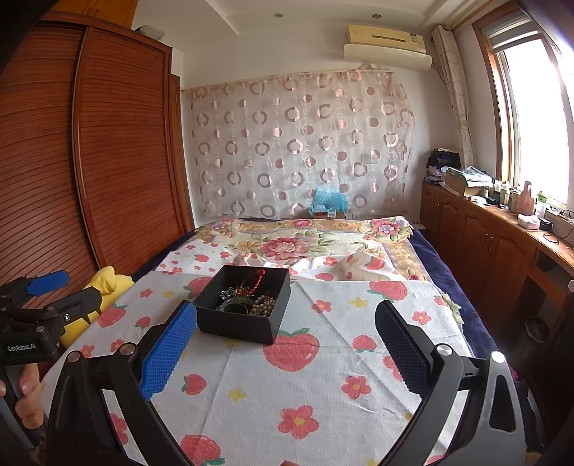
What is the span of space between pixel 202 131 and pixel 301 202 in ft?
4.26

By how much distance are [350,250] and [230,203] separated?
5.082 ft

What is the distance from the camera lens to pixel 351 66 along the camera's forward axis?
1.57m

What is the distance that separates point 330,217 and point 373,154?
75.9 cm

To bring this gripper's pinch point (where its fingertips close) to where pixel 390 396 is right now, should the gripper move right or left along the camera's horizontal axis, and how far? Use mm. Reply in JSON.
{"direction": "right", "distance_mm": 123}

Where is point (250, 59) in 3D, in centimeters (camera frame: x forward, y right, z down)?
(166.3, -36.3, -185.7)

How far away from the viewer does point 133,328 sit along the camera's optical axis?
1.029 feet

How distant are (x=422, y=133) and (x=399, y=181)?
59.0 centimetres

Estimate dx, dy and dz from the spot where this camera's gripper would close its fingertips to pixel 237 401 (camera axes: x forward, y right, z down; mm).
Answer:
(80, -59, 155)

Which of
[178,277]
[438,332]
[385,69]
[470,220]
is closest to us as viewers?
[438,332]

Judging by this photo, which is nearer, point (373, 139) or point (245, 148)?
point (373, 139)

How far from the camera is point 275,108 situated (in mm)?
1845

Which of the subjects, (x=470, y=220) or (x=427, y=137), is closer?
(x=470, y=220)

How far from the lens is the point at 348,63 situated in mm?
1556

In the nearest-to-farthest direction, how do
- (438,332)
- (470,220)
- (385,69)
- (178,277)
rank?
(438,332) < (178,277) < (470,220) < (385,69)

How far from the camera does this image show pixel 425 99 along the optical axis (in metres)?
1.54

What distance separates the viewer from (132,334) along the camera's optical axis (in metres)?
0.30

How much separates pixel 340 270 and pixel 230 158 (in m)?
1.70

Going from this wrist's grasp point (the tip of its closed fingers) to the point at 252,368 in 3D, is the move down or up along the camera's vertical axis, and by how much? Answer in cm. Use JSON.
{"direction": "down", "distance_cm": 13.2}

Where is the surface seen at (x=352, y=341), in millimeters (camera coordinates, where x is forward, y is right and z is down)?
(286, 96, 144)

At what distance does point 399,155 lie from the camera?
1812mm

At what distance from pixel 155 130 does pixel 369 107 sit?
1804mm

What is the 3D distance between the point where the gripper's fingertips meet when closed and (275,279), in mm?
261

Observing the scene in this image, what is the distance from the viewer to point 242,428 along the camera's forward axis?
17.5 centimetres

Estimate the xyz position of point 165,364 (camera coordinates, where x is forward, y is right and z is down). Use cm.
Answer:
(6.9, -4.9, 5.0)

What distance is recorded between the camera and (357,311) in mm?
344

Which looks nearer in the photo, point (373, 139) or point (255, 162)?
point (373, 139)
